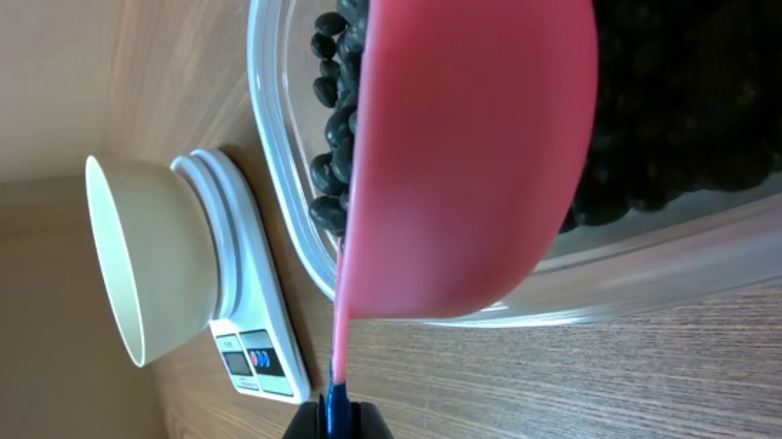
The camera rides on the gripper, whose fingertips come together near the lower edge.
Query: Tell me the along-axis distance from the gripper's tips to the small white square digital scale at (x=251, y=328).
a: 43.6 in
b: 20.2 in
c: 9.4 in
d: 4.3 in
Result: c
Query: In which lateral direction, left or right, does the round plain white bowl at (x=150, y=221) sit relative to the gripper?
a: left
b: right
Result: a
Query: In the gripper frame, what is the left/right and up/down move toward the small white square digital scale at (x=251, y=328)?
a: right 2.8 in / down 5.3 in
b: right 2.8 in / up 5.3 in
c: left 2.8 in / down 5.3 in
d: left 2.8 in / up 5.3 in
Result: c
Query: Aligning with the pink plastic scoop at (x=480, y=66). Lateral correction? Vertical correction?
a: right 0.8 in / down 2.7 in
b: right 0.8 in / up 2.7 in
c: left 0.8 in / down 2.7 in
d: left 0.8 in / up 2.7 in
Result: b
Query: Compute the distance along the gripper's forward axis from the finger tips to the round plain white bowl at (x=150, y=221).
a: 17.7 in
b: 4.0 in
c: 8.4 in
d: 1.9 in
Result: c
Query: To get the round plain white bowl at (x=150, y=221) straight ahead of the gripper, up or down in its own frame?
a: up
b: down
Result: b
